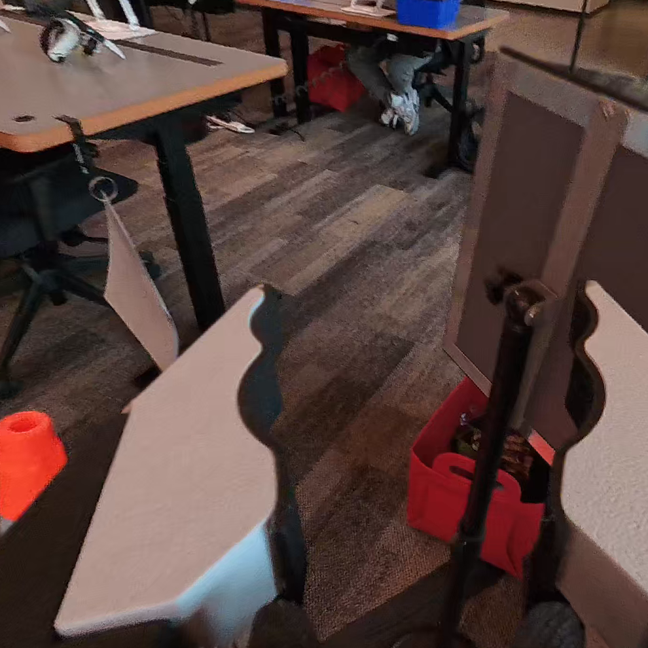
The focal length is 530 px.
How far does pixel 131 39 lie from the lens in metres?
1.67

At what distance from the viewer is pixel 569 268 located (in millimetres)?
366

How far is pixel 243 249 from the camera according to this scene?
7.431ft

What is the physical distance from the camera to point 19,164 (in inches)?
55.64

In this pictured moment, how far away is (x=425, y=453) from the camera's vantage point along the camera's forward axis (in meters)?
1.18

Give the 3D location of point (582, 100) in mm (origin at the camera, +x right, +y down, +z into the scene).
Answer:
(172, -148, 320)

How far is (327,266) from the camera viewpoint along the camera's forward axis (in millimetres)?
2145

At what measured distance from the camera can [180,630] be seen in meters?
0.07

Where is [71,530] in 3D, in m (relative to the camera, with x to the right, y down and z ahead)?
(-0.032, 0.027, 0.078)

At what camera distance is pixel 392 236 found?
2304 mm

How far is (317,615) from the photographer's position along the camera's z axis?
1.11 m

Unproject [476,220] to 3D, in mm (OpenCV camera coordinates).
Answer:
(142, -94, 457)
